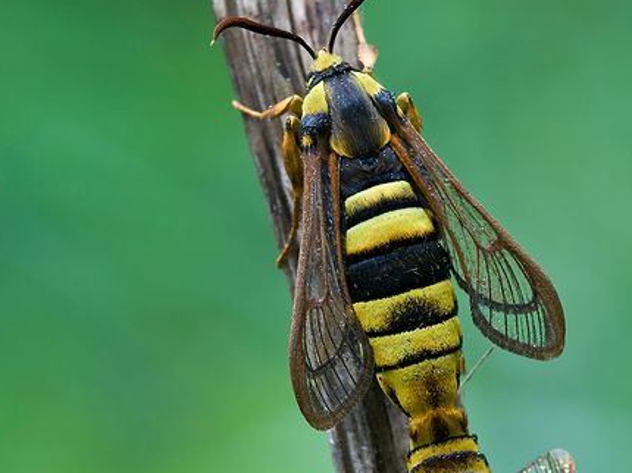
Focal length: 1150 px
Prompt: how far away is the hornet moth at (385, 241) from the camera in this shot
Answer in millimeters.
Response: That's 71 millimeters.

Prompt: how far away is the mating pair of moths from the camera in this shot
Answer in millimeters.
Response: That's 71 millimeters.

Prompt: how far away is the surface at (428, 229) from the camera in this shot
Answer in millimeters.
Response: That's 72 millimeters.

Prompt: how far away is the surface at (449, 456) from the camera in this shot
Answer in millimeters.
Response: That's 70 millimeters.

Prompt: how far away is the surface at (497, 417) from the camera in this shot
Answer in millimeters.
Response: That's 96 millimeters.

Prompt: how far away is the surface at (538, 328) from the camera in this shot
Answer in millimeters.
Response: That's 73 millimeters.

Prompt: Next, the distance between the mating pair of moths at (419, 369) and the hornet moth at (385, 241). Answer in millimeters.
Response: Close to 8 millimeters.

